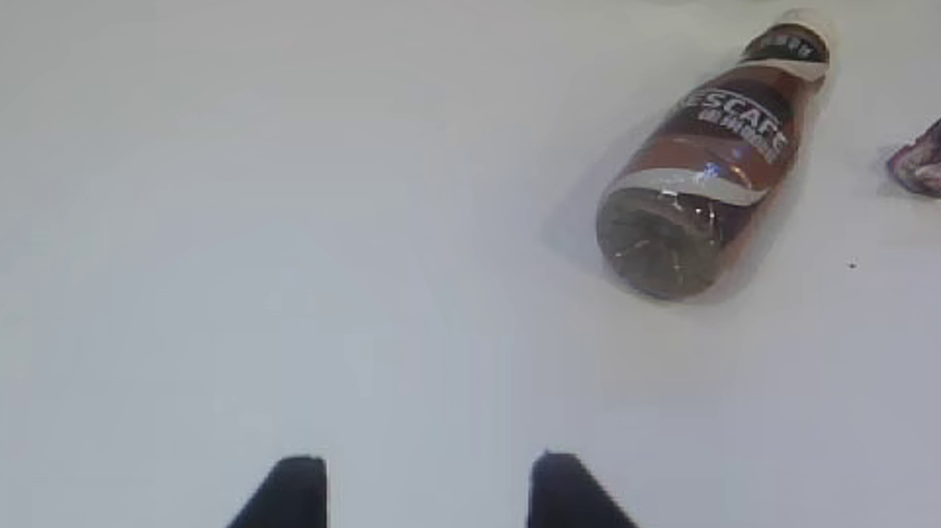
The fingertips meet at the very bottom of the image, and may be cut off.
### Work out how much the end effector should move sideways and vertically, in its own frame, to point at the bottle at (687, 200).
Right 10.1 cm, down 3.3 cm

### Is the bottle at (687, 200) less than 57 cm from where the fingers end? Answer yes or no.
Yes

